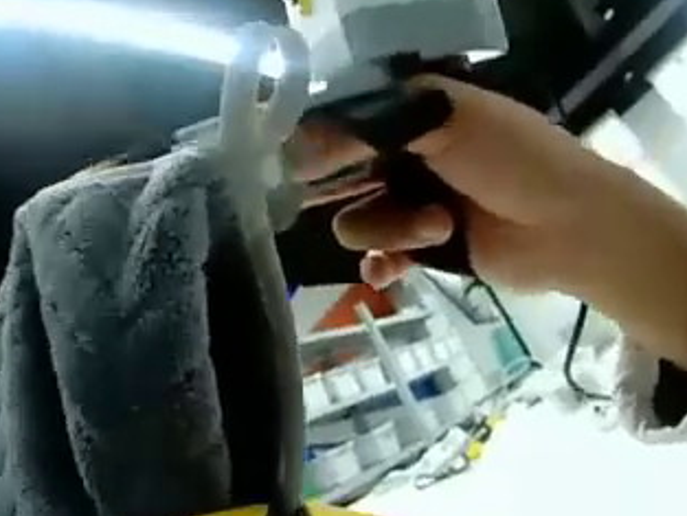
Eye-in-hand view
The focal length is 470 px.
Distance of the spot at (36,468) relative to the spot at (369,363)? I need it in millimeters. Digits only.
3847
Which of these is closer to the viewer: the spot at (374,464) or the grey towel at (115,411)? If something is missing from the image, reply not visible.
grey towel at (115,411)
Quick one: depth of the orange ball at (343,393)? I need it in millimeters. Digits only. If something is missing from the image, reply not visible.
not visible
Figure out whether the spot at (161,466) or the spot at (666,295) is nearer the camera.
spot at (161,466)
